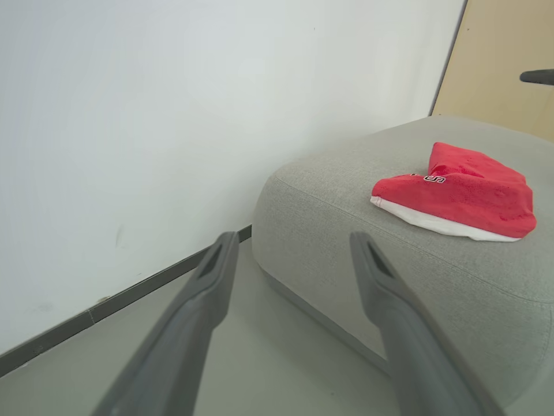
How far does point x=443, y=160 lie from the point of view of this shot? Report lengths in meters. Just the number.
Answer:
0.421
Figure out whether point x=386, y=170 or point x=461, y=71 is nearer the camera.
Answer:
point x=386, y=170
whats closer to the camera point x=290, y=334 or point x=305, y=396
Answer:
point x=305, y=396
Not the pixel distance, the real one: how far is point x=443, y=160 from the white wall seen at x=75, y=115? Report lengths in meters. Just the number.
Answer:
0.592
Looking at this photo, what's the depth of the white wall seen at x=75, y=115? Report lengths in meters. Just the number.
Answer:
0.462
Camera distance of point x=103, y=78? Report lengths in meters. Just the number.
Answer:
0.465
